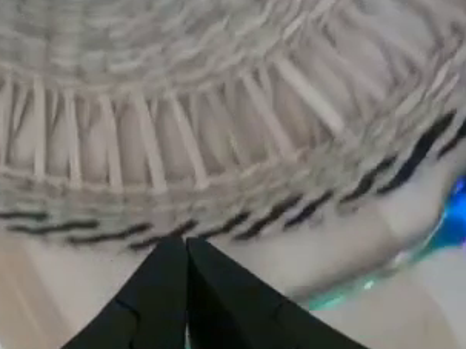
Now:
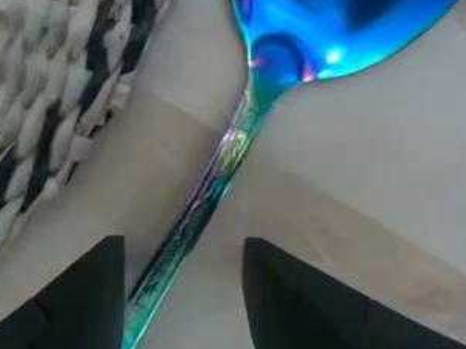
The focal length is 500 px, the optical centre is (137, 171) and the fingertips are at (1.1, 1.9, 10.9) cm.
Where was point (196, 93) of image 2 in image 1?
[403, 218]
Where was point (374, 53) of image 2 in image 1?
out of view
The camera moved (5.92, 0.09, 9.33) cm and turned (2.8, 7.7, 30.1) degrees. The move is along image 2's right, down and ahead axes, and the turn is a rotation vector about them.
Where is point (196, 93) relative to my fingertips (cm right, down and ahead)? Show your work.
Same point in image 1: (403, 218)
Lens distortion: small
With the camera's turn undone = (403, 218) rotated by (-2.8, -7.7, -30.1) degrees = (319, 123)
Parallax in x = 319 - 196 = 123 px
Pixels from centre = 319 - 137 = 182 px
Depth = (focal length * move right - pixels from centre * move ahead) / parallax = (500 * 5.92 - 182 * 9.33) / 123 = (2960 - 1698.06) / 123 = 1261.94 / 123 = 10.3 cm
Right of the camera = (x - centre x) * depth / focal length = (196 - 137) * 10.3 / 500 = 1.2 cm
Down from the camera = (y - centre y) * depth / focal length = (93 - 171) * 10.3 / 500 = -1.6 cm
Offset = (right, down, depth) - fingertips = (1.2, -1.6, 10.3) - (1.1, 1.9, 10.9) = (0.1, -3.5, -0.6) cm
Between the fingers? no
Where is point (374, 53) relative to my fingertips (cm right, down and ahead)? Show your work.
Same point in image 1: out of view, so can't triangulate
Depth ~ 9.4 cm
Right of the camera = (x - centre x) * depth / focal length = (374 - 137) * 9.4 / 500 = 4.5 cm
Down from the camera = (y - centre y) * depth / focal length = (53 - 171) * 9.4 / 500 = -2.2 cm
Offset = (right, down, depth) - fingertips = (4.5, -2.2, 9.4) - (1.1, 1.9, 10.9) = (3.4, -4.1, -1.5) cm
Between the fingers? no
